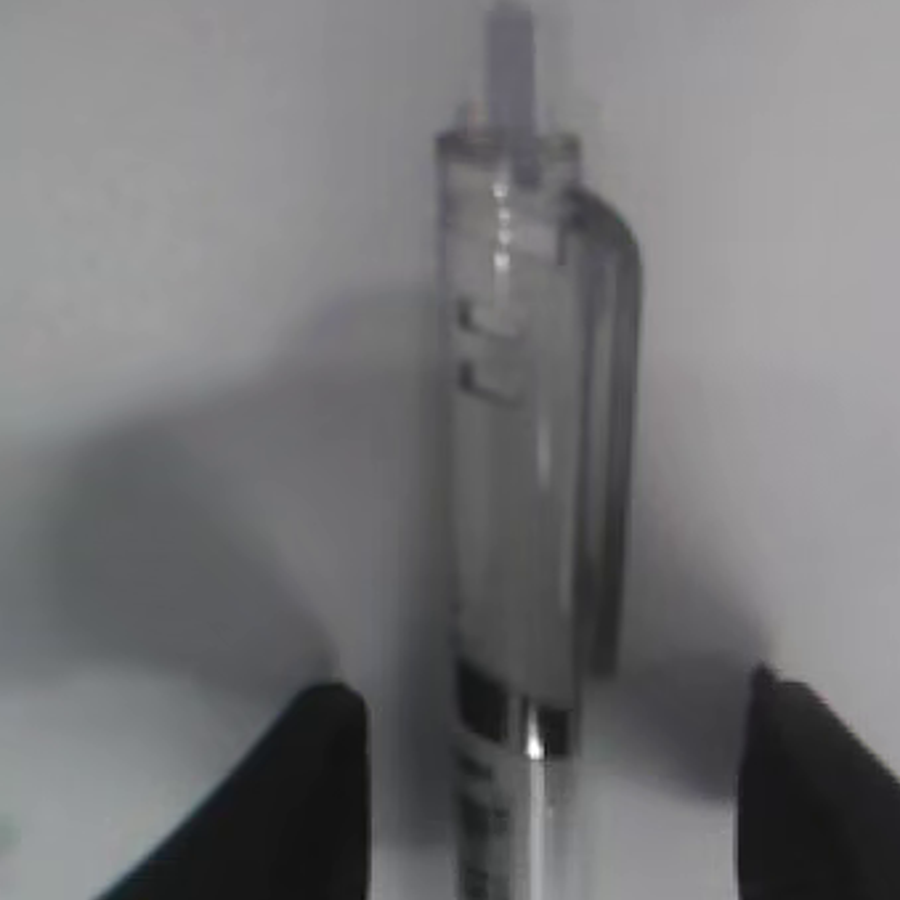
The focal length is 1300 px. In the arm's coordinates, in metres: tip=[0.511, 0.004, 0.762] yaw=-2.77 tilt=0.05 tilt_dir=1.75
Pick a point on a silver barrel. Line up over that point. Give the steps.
Silver barrel: pixel (526, 638)
Where the gripper would land: (557, 775)
Error right in the image ≈ -0.004 m
Error up in the image ≈ 0.019 m
Image right, in the arm's axes = (cos(yaw), sin(yaw)) = (cos(-2.77), sin(-2.77)) = (-0.932, -0.363)
Image up, in the arm's axes = (-sin(yaw), cos(yaw)) = (0.363, -0.932)
Move = error right * image right + error up * image up = -0.004 * (-0.932, -0.363) + 0.019 * (0.363, -0.932) = (0.011, -0.016) m
New position = tip + move = (0.511, 0.004) + (0.011, -0.016) = (0.522, -0.012) m
Length of the move = sqrt(0.011^2 + (-0.016)^2) = 0.019 m
Already lined up (within 0.02 m)? 0.019 < 0.02, so yes
